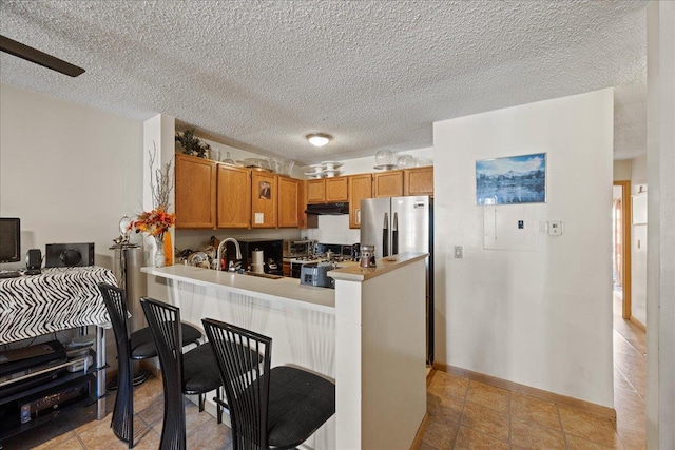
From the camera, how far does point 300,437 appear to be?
1099 millimetres

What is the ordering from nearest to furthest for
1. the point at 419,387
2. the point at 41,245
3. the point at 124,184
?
1. the point at 419,387
2. the point at 41,245
3. the point at 124,184

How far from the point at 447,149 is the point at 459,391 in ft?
7.51

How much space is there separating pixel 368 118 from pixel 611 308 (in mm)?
2604

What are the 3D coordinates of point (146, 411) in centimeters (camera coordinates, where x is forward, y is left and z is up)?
(218, 149, -145)

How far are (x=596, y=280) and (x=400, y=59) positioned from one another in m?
2.29

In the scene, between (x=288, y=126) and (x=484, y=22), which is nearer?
(x=484, y=22)

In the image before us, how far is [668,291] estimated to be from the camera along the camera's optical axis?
127cm

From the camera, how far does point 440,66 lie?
1.92 metres

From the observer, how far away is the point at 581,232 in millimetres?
2287

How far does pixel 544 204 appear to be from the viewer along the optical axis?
2.42 m

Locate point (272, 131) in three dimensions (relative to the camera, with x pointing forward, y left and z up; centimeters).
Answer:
(327, 76, 110)

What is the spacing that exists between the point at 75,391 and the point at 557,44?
3984 mm

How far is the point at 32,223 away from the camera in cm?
228

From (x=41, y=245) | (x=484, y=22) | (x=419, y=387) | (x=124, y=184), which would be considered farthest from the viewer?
(x=124, y=184)

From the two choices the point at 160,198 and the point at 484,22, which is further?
the point at 160,198

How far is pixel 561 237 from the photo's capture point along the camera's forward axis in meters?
2.36

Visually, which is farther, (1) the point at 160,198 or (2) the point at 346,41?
(1) the point at 160,198

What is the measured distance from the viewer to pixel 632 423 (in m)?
2.10

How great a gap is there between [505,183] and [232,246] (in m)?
3.22

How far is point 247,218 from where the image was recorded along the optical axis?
374 cm

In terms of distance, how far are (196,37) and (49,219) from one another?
2.06 meters

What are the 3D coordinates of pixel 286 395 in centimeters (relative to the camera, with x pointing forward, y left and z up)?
(130, 24, -79)
